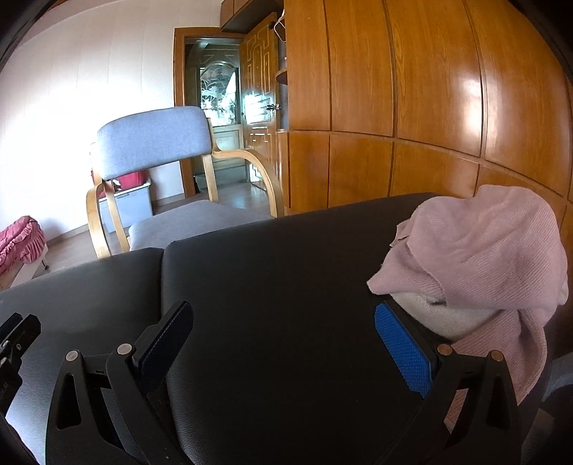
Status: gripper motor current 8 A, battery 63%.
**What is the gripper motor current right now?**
The gripper motor current is 8 A.

**What is the distance between the camera and the spot at pixel [338, 404] in inches? Tell me briefly.**
It's roughly 5.3 inches from the lens.

**the depth at the point at pixel [287, 272] in inches? Tell me briefly.**
Estimated at 11.5 inches.

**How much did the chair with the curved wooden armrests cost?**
I can't tell the chair's price from a photo.

**how far the spot at pixel [410, 256] from the point at pixel [287, 272]
Report lengths in inches. Tell me briefly.**
Close to 6.6 inches.

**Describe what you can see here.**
A black padded surface with a crumpled pink cloth on it stretches out in front of a blue-grey chair, glossy wood panelling and an open doorway, with dark gripper fingers at the bottom of the view.

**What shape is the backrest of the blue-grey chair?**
Roughly rectangular, gently curved

